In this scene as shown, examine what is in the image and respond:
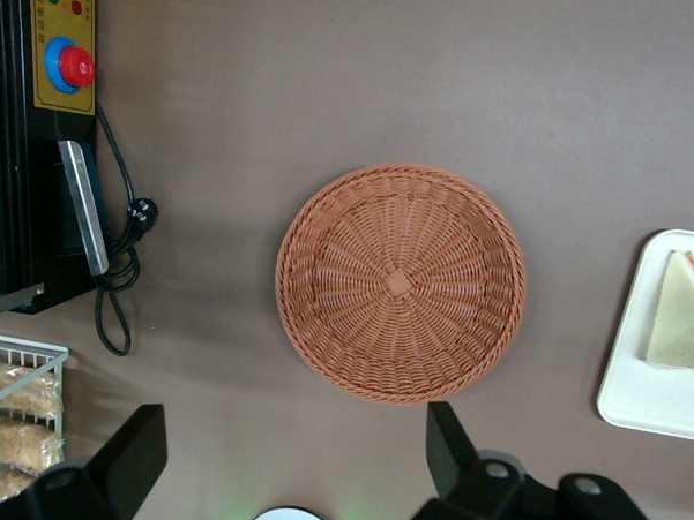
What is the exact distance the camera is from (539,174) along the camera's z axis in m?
0.539

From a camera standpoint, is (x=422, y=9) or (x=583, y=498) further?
(x=422, y=9)

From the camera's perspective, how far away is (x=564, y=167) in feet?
1.753

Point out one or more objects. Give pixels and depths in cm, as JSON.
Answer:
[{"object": "tray", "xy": [642, 407], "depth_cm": 58.2}]

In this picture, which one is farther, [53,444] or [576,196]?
[53,444]

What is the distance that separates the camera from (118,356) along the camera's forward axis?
65.5cm

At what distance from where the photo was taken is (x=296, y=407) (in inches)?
25.24

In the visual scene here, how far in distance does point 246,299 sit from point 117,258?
0.621ft

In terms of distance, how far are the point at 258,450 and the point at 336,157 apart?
17.32 inches

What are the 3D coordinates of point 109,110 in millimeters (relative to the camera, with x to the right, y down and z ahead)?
(-307, -194, 579)

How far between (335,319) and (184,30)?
0.407m

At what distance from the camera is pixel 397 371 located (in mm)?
582

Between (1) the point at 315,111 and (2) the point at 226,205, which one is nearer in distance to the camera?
(1) the point at 315,111

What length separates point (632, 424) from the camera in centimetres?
58.4

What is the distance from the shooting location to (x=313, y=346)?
1.880ft

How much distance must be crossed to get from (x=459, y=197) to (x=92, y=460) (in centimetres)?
46.2

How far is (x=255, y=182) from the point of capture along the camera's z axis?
1.897 ft

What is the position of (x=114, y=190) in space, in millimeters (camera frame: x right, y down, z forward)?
(-311, -93, 601)
